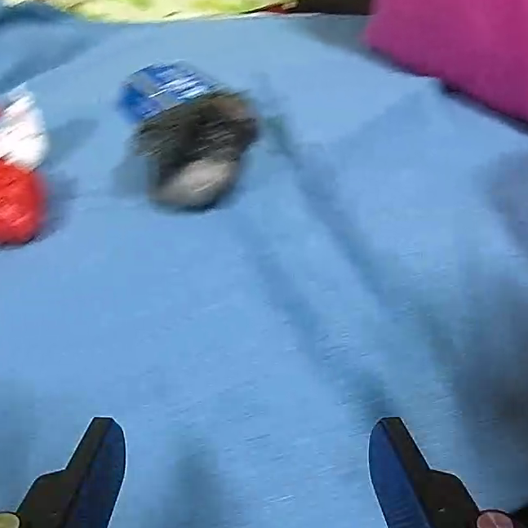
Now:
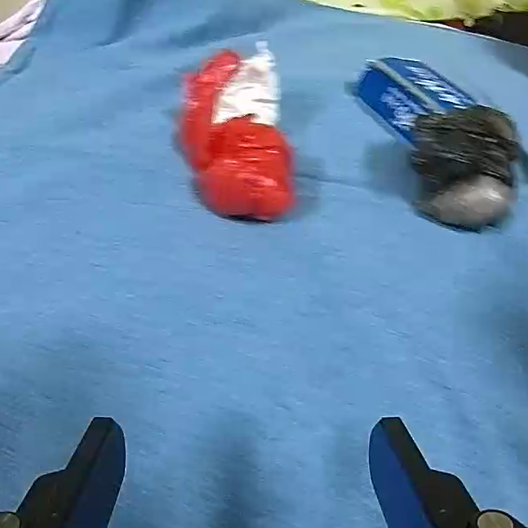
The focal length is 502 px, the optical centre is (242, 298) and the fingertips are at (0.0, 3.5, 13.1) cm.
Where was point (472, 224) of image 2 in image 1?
[198, 206]
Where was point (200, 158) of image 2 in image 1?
out of view
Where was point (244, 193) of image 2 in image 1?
out of view
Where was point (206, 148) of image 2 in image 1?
out of view
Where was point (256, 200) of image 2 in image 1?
[4, 230]
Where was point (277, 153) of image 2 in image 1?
[21, 185]
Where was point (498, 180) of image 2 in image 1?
[218, 160]
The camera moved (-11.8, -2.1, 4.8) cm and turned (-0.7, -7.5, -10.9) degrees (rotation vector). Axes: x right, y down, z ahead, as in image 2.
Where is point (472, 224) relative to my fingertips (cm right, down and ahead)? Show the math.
In image 1: (198, 206)
Lens distortion: too large to triangulate
Depth ≈ 29.0 cm
Right of the camera ≈ 14.4 cm
Down from the camera ≈ -4.6 cm
Offset = (right, down, depth) - fingertips = (14.4, -4.6, 29.0) - (0.0, 3.5, 13.1) = (14.4, -8.1, 15.9) cm
Between the fingers? no
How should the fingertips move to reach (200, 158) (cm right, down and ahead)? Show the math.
In image 1: out of view, so can't triangulate
Depth ≈ 31.6 cm
Right of the camera ≈ -2.8 cm
Down from the camera ≈ -9.0 cm
Offset = (right, down, depth) - fingertips = (-2.8, -9.0, 31.6) - (0.0, 3.5, 13.1) = (-2.8, -12.5, 18.5) cm
Between the fingers? no
